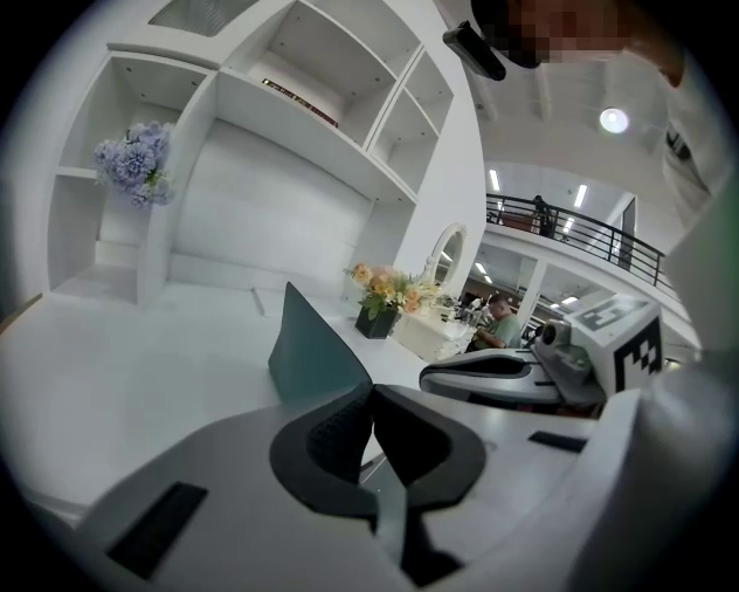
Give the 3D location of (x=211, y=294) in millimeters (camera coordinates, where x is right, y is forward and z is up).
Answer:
(-469, 423, 6)

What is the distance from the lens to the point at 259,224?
0.523 m

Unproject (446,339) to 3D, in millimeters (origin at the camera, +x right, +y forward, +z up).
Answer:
(473, 1025, -271)

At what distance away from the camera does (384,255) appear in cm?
71.4

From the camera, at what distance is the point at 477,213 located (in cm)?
170.6

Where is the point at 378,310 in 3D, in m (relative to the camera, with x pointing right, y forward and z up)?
(0.024, 0.492, -0.041)

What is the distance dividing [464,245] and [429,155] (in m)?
1.298

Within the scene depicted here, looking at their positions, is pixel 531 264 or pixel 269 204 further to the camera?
pixel 531 264

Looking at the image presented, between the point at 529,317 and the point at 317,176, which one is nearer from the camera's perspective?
the point at 317,176

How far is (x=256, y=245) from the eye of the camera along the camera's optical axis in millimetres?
545

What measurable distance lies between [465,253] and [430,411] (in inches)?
81.25

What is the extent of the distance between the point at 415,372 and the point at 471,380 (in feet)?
1.299

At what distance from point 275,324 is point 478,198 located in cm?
217.1

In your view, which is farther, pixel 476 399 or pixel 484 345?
pixel 484 345

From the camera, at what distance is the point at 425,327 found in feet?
3.700

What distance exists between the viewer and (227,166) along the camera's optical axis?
0.380 m

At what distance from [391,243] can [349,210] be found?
0.807 ft

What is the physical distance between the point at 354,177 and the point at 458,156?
111.0 centimetres

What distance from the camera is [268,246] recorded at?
1.883ft

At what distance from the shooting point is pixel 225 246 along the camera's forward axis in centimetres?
47.3

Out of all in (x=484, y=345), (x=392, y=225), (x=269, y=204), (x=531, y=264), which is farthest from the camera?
(x=531, y=264)

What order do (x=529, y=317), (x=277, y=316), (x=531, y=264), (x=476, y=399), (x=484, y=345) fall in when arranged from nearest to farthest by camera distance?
(x=476, y=399)
(x=277, y=316)
(x=484, y=345)
(x=529, y=317)
(x=531, y=264)

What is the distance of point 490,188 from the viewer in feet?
13.156
